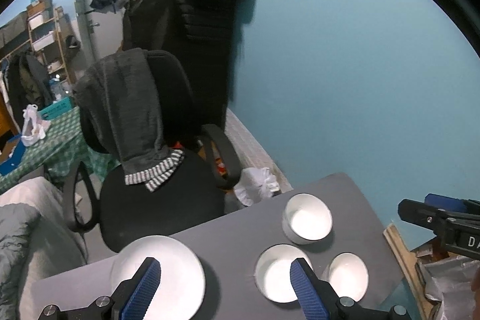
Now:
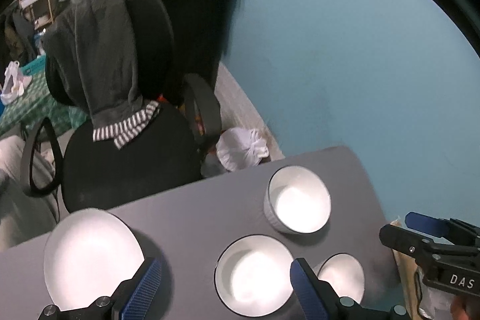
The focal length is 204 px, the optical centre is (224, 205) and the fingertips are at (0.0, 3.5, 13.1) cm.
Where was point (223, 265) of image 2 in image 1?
[258, 272]
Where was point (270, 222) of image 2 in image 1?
[288, 237]
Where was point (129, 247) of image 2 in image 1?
[191, 268]
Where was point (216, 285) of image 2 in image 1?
[259, 288]
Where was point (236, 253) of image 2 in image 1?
[266, 262]
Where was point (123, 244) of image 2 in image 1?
[184, 263]
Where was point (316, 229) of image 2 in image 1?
[323, 237]
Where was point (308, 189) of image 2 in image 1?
[315, 209]
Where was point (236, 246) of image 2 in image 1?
[265, 256]
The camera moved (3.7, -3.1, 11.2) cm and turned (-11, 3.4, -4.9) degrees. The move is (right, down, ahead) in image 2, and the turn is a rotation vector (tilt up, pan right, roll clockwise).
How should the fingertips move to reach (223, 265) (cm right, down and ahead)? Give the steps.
In image 1: (258, 272)
Lens distortion: small
Corrected for the turn = (258, 272) rotated by (11, -3.4, 4.9) degrees = (241, 232)
Parallax in y = 232 - 265 = -33 px
Pixels from centre = 232 - 205 = 27 px
Depth = (focal length * move down - pixels from centre * move ahead) / parallax = (204 * (-3.1) - 27 * 11.2) / (-33) = (-632.4 - 302.4) / (-33) = -934.8 / (-33) = 28.3 cm
Right of the camera: about -0.1 cm
Down from the camera: about 8.5 cm
Offset = (right, down, depth) - fingertips = (-0.1, 8.5, 28.3) - (0.0, 3.5, 13.1) = (-0.1, 5.0, 15.2) cm
Between the fingers? no
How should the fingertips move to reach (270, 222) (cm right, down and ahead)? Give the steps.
In image 1: (288, 237)
Lens distortion: too large to triangulate
Depth: about 33.3 cm
Right of the camera: about 7.7 cm
Down from the camera: about 2.9 cm
Offset = (right, down, depth) - fingertips = (7.7, 2.9, 33.3) - (0.0, 3.5, 13.1) = (7.7, -0.6, 20.2) cm
Between the fingers? no
